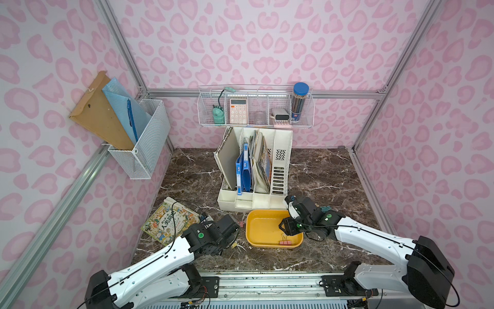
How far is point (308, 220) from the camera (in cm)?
63.3
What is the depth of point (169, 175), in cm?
110.6
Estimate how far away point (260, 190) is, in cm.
101.2
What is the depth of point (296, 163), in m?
1.158
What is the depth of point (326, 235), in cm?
58.2
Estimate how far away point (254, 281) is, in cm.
77.3
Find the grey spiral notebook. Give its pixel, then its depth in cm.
(226, 153), 83.1 cm
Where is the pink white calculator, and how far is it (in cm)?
(238, 110), 96.8 cm
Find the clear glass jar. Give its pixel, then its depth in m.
(259, 118), 0.972 m
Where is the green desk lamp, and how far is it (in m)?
(218, 113), 0.924 m
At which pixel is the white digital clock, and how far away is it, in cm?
(279, 115), 90.1 cm
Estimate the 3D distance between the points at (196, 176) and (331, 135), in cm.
85.1
